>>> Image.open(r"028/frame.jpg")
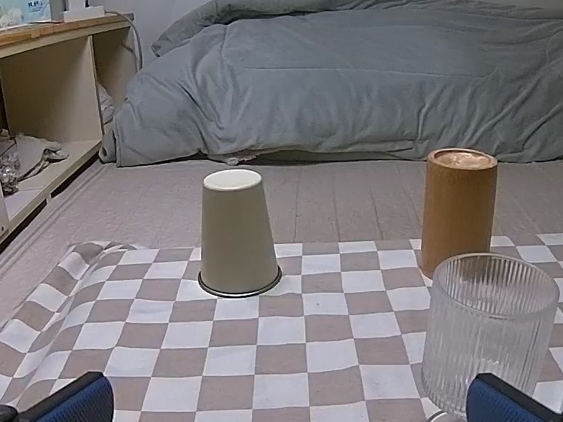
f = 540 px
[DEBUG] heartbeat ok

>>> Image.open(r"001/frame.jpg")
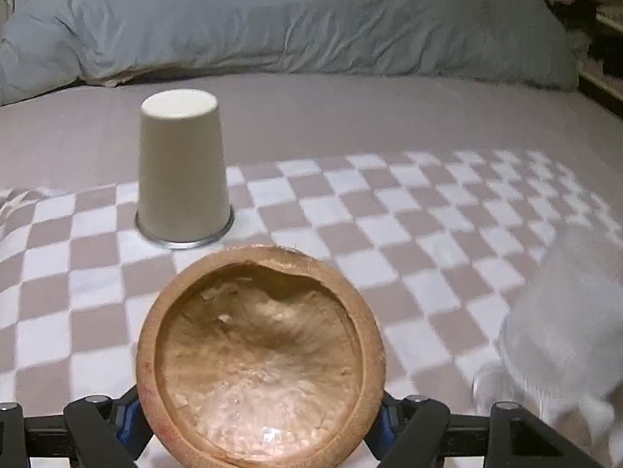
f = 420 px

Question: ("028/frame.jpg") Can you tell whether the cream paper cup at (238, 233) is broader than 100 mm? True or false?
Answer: false

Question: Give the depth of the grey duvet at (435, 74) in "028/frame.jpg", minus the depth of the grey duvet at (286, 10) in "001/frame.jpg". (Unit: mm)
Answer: 303 mm

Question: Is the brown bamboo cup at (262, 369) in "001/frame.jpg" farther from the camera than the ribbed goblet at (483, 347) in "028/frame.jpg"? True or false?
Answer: false

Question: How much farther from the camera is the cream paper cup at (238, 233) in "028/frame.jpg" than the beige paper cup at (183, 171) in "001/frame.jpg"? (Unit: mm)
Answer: 206 mm

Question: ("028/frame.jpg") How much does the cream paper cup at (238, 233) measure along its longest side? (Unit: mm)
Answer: roughly 122 mm

